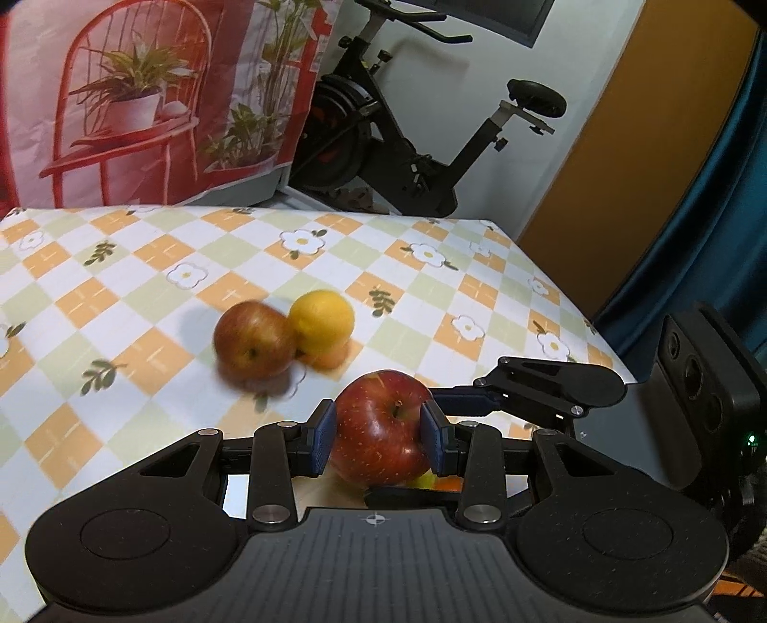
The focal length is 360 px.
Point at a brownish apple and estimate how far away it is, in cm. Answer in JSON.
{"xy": [252, 340], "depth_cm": 25.0}
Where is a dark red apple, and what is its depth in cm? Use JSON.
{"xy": [383, 426], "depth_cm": 15.5}
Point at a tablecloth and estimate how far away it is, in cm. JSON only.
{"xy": [143, 297], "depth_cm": 29.8}
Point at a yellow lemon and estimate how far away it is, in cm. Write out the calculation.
Pixel: (322, 323)
Opposite edges: (313, 291), (332, 349)
Size in the image = sqrt((332 - 313)^2 + (349 - 291)^2) = 61 px
True size ≈ 5.1 cm
Depth = focal length * true size / size in the image = 360 * 5.1 / 61 = 30.1 cm
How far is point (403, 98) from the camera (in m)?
1.311
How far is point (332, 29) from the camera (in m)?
0.926
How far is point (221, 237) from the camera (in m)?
0.397
